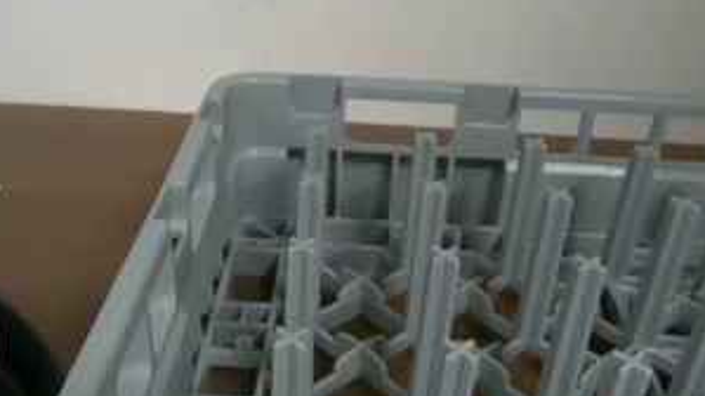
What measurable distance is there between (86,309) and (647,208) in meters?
0.315

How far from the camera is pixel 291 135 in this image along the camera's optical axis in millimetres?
431

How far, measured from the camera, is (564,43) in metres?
0.598

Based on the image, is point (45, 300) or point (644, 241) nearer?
point (45, 300)

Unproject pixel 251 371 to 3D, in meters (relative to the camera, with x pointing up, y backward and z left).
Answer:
(-0.079, -0.348, 0.047)

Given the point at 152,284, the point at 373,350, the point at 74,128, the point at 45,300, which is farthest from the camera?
the point at 74,128

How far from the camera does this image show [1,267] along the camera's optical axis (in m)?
0.418

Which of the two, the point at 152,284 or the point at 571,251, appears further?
the point at 571,251

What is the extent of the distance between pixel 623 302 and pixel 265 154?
20.8 cm

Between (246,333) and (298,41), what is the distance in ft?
0.998

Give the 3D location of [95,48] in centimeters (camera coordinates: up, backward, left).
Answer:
(12.0, -60.5, 20.7)

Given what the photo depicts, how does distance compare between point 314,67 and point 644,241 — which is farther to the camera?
point 314,67

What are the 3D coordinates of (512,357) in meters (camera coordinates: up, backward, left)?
(-0.075, -0.364, -0.075)

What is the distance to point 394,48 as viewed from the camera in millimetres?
601

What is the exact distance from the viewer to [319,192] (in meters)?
0.393

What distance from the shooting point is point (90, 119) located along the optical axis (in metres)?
0.607

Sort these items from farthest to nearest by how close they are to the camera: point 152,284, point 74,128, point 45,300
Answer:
point 74,128
point 45,300
point 152,284

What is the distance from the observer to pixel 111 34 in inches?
23.58

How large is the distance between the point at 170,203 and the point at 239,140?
13.6 cm

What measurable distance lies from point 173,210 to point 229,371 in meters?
0.091

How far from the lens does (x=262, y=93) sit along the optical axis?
41.8 centimetres

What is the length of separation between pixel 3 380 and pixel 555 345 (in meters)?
0.237

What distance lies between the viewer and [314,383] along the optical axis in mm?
342
